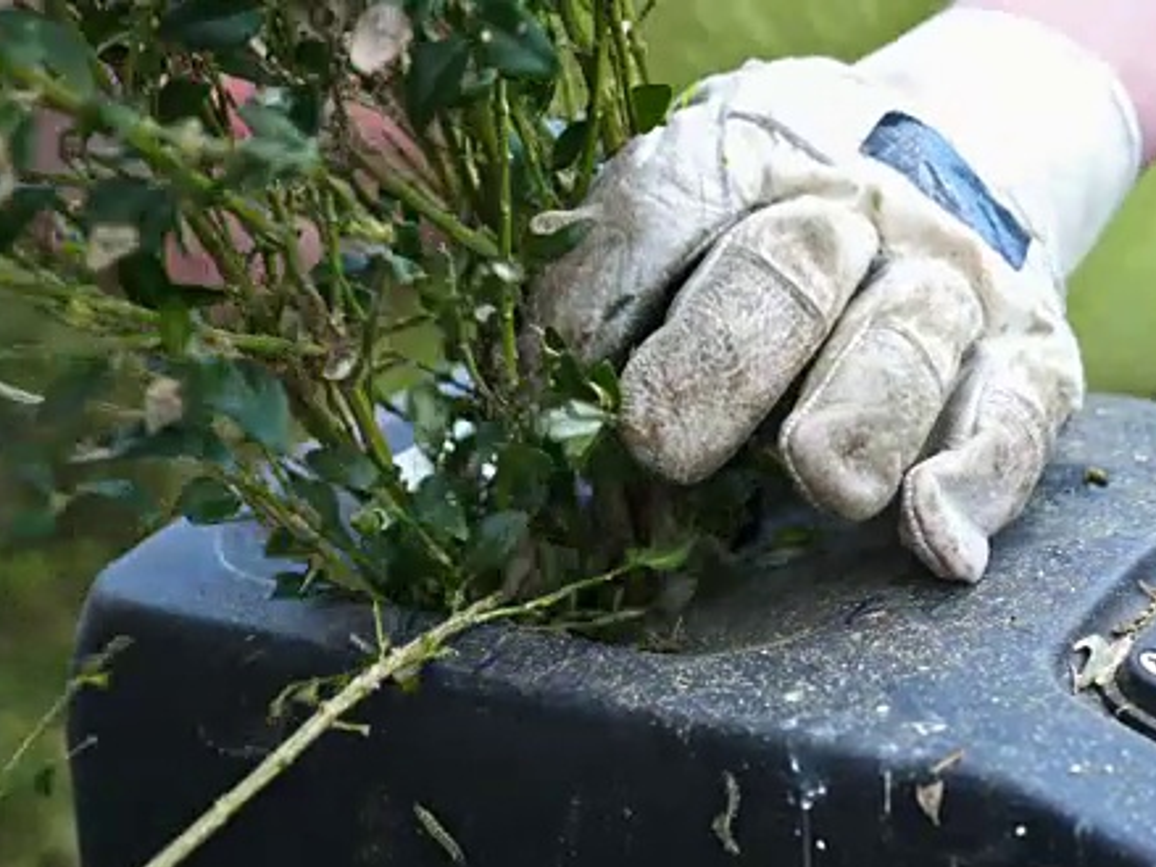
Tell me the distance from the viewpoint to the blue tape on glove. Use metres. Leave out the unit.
0.776
